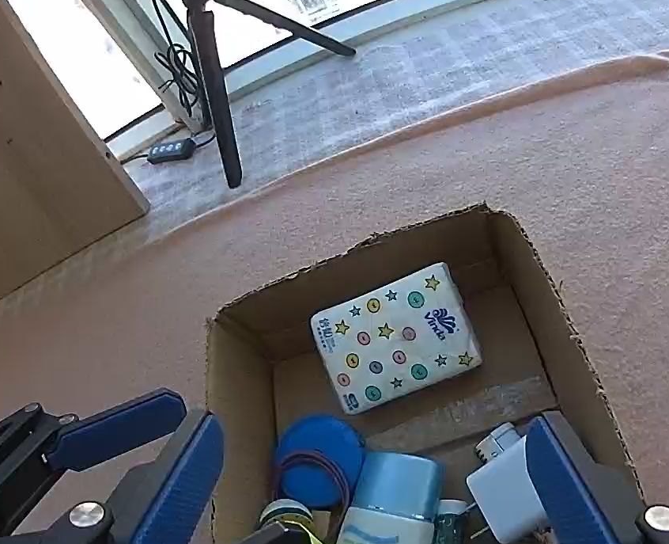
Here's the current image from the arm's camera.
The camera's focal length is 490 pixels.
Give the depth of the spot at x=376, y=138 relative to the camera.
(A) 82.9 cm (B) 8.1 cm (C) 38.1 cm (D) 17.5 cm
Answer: (C)
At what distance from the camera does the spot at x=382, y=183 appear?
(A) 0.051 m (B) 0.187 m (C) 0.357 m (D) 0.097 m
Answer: (C)
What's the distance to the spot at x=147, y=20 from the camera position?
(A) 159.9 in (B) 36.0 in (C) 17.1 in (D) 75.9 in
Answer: (C)
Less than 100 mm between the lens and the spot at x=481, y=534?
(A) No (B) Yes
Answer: (A)
